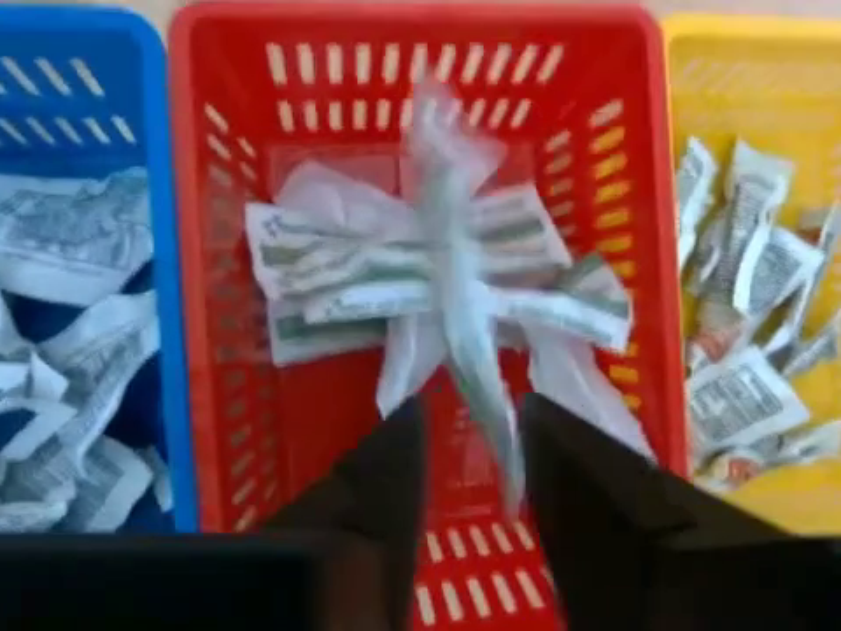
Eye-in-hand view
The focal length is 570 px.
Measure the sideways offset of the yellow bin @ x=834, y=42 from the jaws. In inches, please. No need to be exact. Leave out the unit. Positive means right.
4
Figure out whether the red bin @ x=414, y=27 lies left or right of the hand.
left
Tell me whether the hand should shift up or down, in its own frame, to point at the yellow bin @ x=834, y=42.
up
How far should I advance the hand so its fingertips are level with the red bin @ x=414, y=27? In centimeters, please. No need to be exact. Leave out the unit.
5
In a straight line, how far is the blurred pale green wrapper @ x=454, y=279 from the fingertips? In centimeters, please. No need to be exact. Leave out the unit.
5
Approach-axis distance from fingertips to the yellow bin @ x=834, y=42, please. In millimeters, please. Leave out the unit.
68
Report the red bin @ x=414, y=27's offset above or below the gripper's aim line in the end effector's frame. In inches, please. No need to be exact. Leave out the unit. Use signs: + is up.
3
